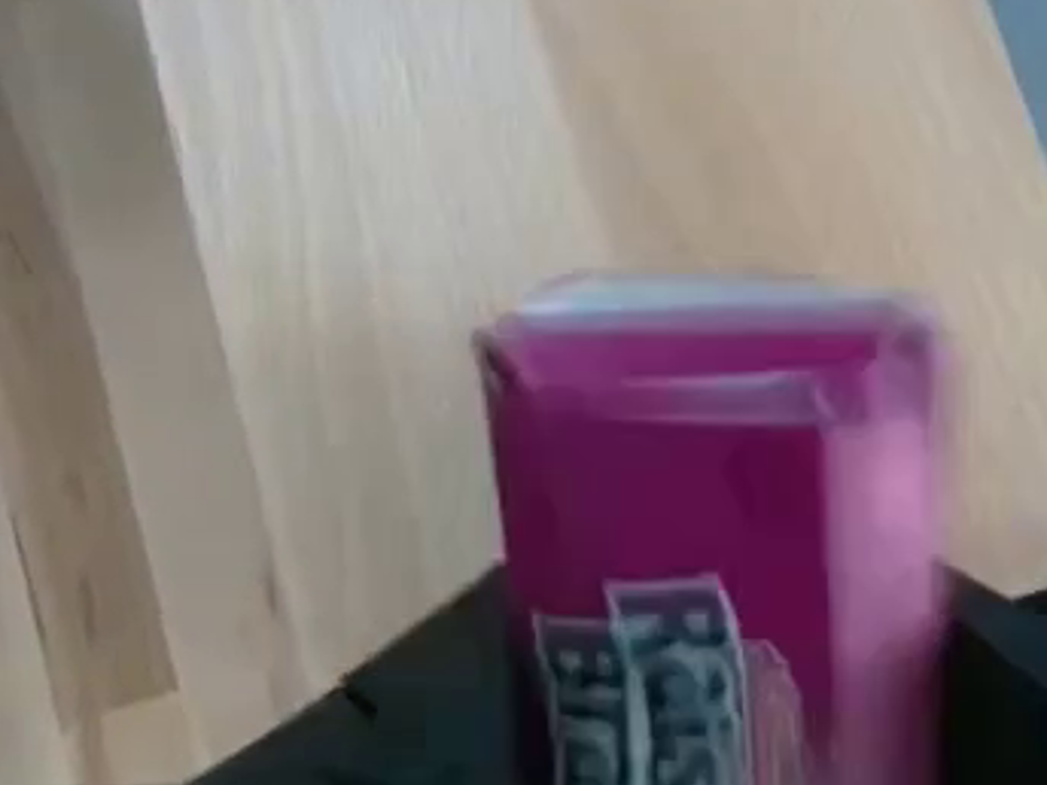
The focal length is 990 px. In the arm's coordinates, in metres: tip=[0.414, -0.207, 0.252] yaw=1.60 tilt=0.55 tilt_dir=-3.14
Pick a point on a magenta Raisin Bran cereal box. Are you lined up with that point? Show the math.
Magenta Raisin Bran cereal box: at (713, 406)
Where the gripper would land: (733, 601)
Gap right in the image ≈ -0.006 m
Gap up in the image ≈ 0.014 m
Image right, in the arm's axes = (cos(yaw), sin(yaw)) = (cos(1.60), sin(1.60)) = (-0.029, 1.000)
Image up, in the arm's axes = (-sin(yaw), cos(yaw)) = (-1.000, -0.029)
Move = gap right * image right + gap up * image up = -0.006 * (-0.029, 1.000) + 0.014 * (-1.000, -0.029) = (-0.014, -0.006) m
Target = tip + move = (0.414, -0.207) + (-0.014, -0.006) = (0.400, -0.213) m
Distance to move = sqrt((-0.014)^2 + (-0.006)^2) = 0.015 m
Lined up (within 0.02 m)? 0.015 < 0.02, so yes
